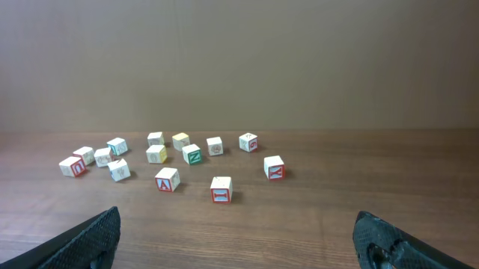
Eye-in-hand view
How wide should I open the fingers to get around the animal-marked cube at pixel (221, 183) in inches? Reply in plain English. The animal-marked cube at pixel (221, 183) measures 1.3 inches across.
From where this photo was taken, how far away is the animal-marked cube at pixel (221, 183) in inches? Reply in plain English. The scene depth at the animal-marked cube at pixel (221, 183) is 15.1 inches.
